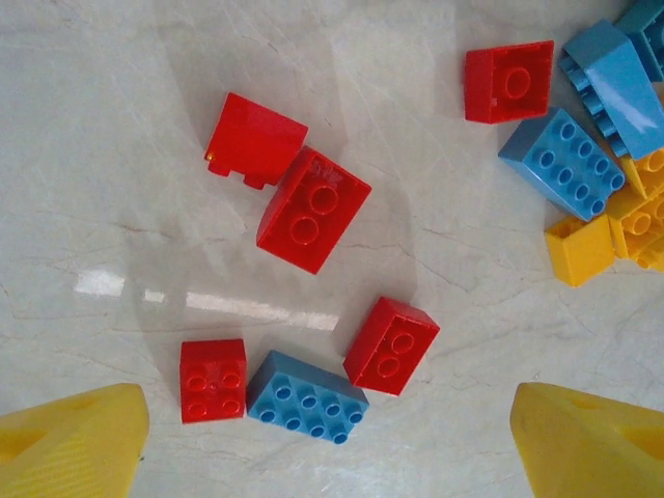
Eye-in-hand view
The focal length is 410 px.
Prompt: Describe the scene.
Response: Toy building bricks in red, blue and yellow are scattered on a pale, glossy, veined surface. Some lie apart in the middle, while others are grouped at the right edge. Two yellow gripper fingers show at the bottom corners.

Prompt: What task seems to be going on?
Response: The gripper seems to be picking up or sorting toy bricks.

Prompt: which one closer to camera, the spot at pixel (32, 205) or the red square at (213, 380)?
Response: The spot at pixel (32, 205) is the nearer one.

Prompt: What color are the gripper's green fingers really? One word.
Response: Yellow

Prompt: How far does the camera sit from the red brick at (391, 344) in centimeters?
Response: Around 21.7 cm.

Prompt: Tell me if the blue brick at (307, 397) is beyond 40 cm from the camera. (Y/N)
Response: N

